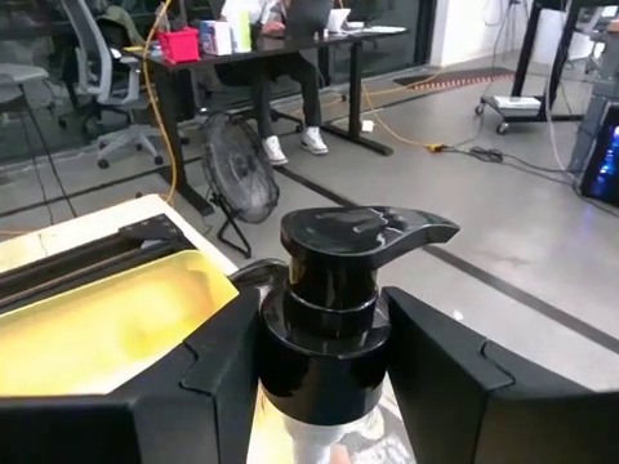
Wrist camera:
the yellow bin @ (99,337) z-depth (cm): 36.9
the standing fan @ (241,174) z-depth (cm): 199.8
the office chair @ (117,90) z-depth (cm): 260.1
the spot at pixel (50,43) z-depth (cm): 296.0
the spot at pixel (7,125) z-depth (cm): 301.8
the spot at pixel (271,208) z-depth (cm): 205.1
